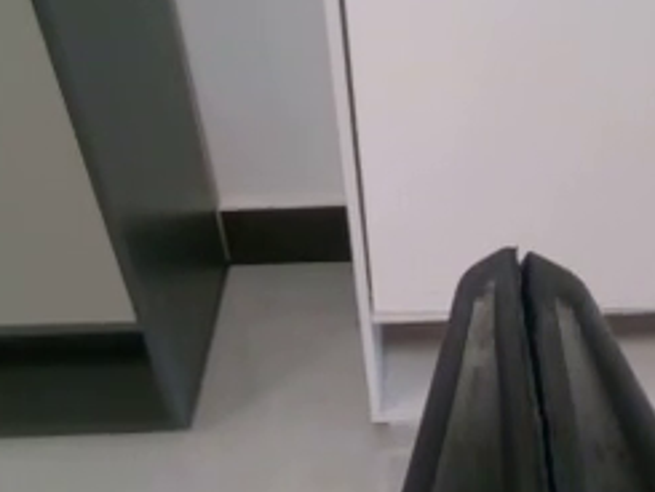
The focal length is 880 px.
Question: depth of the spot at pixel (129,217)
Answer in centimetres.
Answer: 72.4 centimetres

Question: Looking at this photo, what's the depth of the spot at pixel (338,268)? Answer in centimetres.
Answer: 102.0 centimetres

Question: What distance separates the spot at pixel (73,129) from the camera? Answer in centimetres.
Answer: 65.7 centimetres

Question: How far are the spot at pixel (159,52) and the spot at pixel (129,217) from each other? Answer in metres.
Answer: 0.177 metres

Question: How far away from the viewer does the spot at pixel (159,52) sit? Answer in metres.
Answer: 0.822 metres

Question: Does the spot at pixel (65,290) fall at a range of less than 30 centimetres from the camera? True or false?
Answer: False

